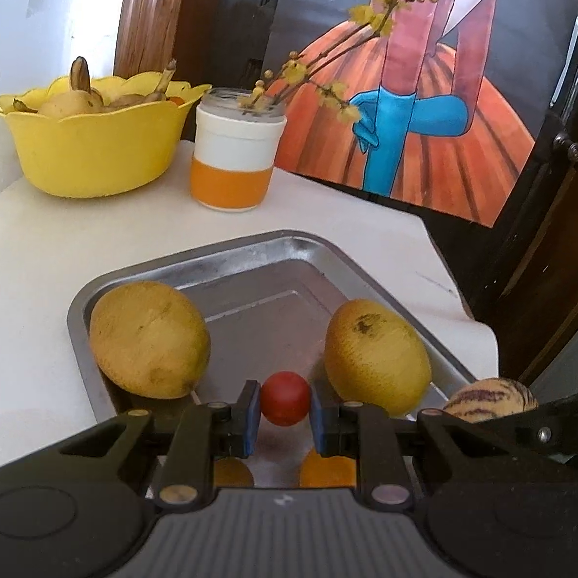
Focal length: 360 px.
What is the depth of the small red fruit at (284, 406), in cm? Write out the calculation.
True span ≈ 2.3 cm
Endpoints: (284, 371), (284, 426)
Span in pixels = 426 - 371 = 55 px
Depth = focal length × true span / span in pixels = 360 × 2.3 / 55 = 15.1 cm
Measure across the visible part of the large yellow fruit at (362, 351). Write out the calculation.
True span ≈ 5.8 cm
Endpoints: (325, 339), (431, 375)
Span in pixels = √((431 - 325)² + (375 - 339)²) = 112 px
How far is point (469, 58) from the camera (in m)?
0.502
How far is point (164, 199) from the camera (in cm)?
32.7
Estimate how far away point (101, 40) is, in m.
0.324
